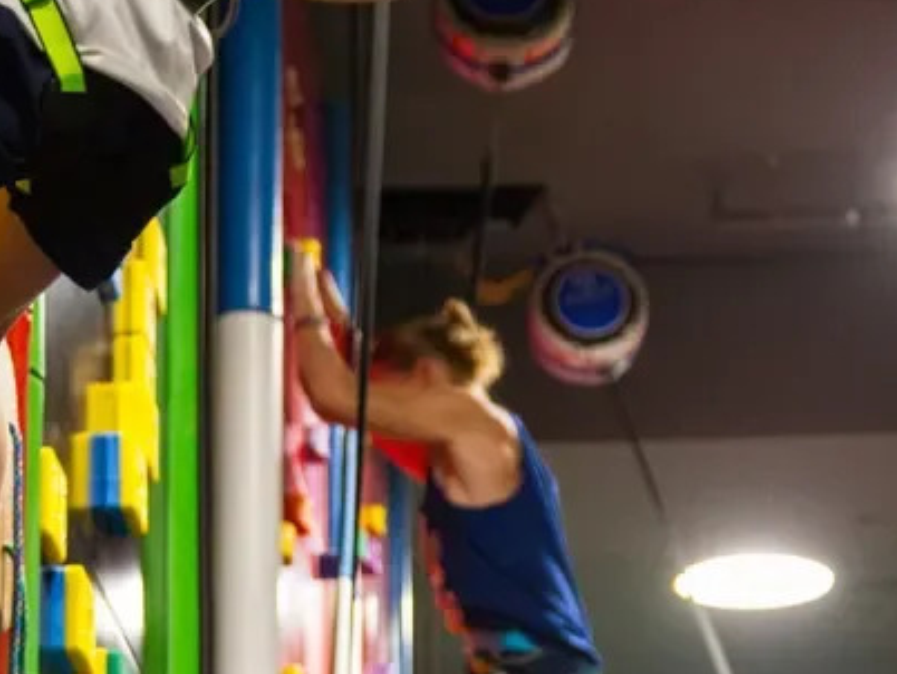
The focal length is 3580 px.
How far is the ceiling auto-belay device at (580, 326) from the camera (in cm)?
825.8
